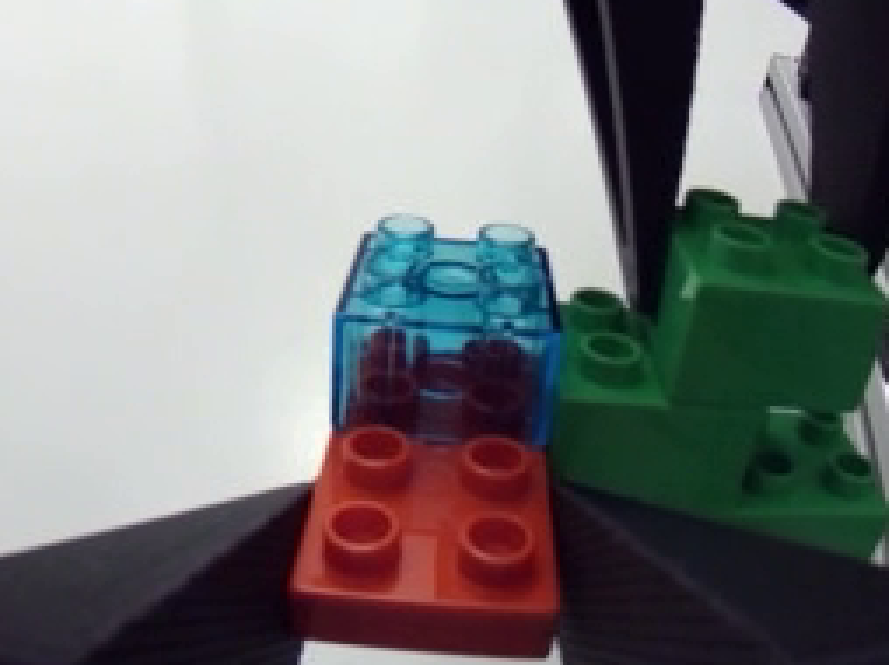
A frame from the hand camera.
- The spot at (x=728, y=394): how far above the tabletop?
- 6.1 inches.
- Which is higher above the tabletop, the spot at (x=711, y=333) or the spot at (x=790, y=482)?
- The spot at (x=711, y=333).
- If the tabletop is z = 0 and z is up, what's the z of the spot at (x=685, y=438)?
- 5.8 inches.
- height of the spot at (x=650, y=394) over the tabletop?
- 6.0 inches.
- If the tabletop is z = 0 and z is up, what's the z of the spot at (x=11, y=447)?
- 0.0 inches.
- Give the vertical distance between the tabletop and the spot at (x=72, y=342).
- 0.0 inches.
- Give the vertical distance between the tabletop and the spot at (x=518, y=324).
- 6.2 inches.
